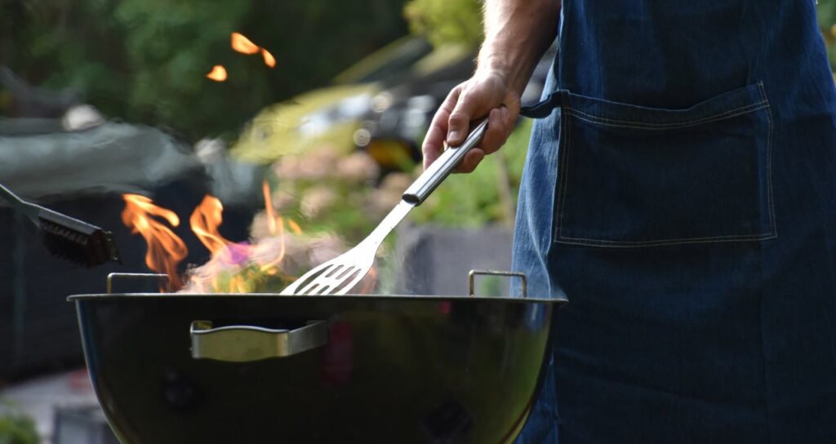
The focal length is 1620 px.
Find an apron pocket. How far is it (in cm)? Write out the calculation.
Pixel: (664, 171)
Endpoints: (559, 178), (770, 165)
Size in pixels = sqrt((770 - 559)^2 + (178 - 165)^2) = 211 px
True size: about 24.5 cm
Distance from the camera = focal length * true size / size in pixels = 1620 * 24.5 / 211 = 188.1 cm
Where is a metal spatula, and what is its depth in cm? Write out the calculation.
Pixel: (369, 247)
Endpoints: (282, 293), (486, 127)
Size in pixels = sqrt((486 - 282)^2 + (293 - 127)^2) = 263 px
True size: about 28.9 cm
Distance from the camera = focal length * true size / size in pixels = 1620 * 28.9 / 263 = 178.0 cm
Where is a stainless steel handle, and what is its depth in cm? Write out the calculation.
Pixel: (253, 340)
Endpoints: (192, 344), (326, 339)
Size in pixels = sqrt((326 - 192)^2 + (344 - 339)^2) = 134 px
True size: about 12.9 cm
Distance from the camera = focal length * true size / size in pixels = 1620 * 12.9 / 134 = 156.0 cm
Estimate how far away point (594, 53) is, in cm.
191.9
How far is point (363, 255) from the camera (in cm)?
177.8
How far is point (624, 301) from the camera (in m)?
1.89
